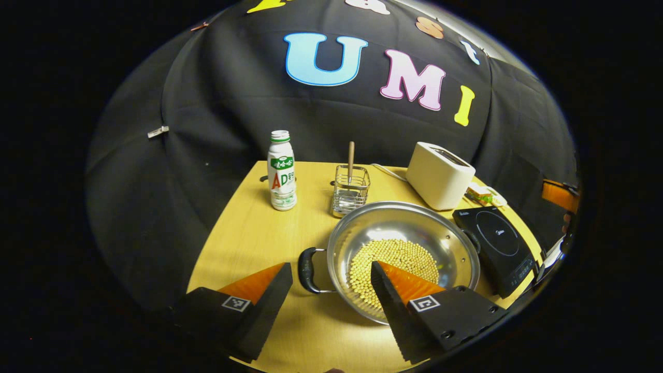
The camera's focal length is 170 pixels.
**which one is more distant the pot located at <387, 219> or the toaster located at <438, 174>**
The toaster

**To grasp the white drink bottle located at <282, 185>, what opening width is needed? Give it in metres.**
0.054m

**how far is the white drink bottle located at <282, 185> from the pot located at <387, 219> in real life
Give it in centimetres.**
23.0cm

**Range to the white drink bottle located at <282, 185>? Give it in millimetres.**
336mm

